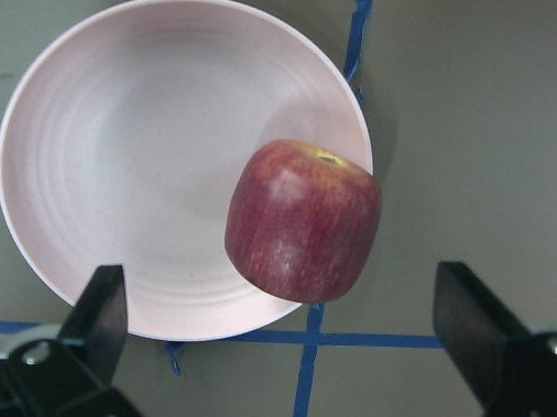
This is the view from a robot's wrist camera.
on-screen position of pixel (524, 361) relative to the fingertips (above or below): below
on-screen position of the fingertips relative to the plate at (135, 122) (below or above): below
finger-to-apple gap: 7 centimetres
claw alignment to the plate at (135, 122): left by 7 centimetres and up by 3 centimetres
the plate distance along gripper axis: 14 centimetres
